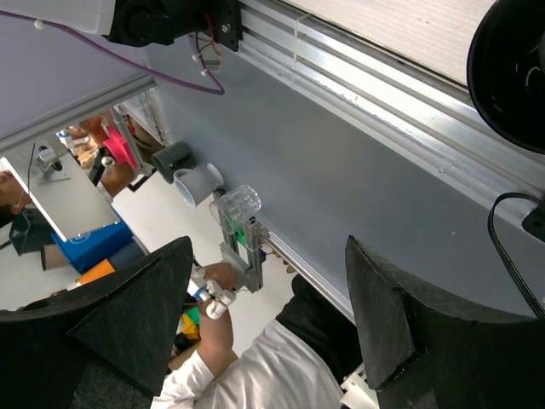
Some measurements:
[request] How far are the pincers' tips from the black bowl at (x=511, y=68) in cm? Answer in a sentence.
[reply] The fingertips are 20.6 cm from the black bowl at (x=511, y=68).
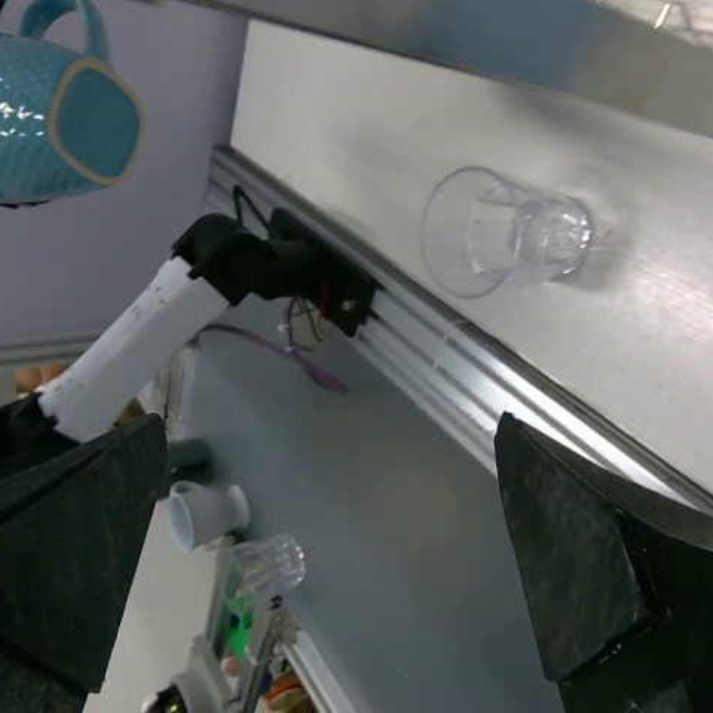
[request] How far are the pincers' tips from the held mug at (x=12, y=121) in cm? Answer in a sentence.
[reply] The fingertips are 20.9 cm from the held mug at (x=12, y=121).
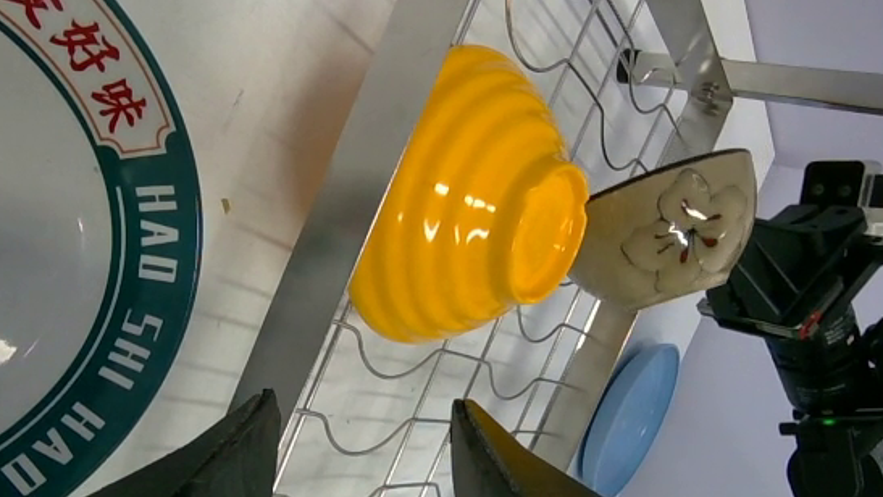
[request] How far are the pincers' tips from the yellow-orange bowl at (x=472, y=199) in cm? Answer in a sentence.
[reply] The fingertips are 10.8 cm from the yellow-orange bowl at (x=472, y=199).
